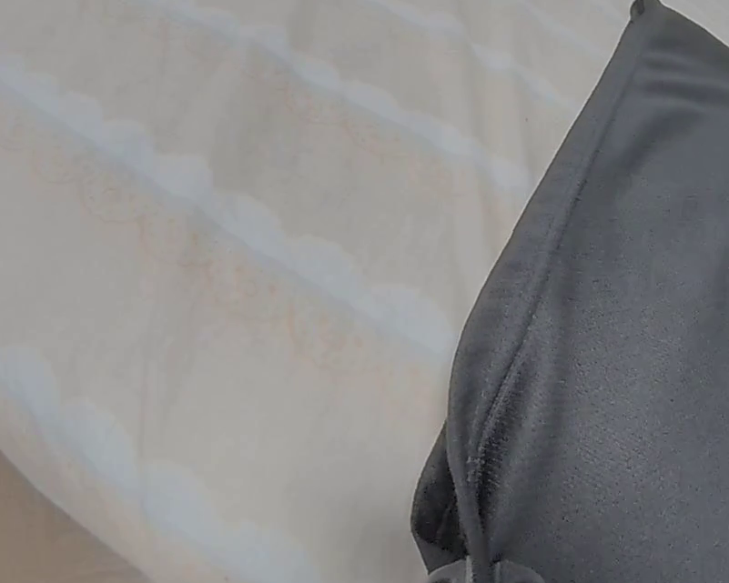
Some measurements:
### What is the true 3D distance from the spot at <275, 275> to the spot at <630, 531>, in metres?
Around 0.124 m, point to point.

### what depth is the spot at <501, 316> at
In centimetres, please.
About 13.6 cm.

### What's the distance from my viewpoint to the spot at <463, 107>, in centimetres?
The depth is 19.3 cm.

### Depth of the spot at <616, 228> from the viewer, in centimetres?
The depth is 16.0 cm.

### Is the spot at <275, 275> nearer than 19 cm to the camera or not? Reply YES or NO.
YES.

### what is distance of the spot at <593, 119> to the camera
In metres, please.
Its depth is about 0.198 m.

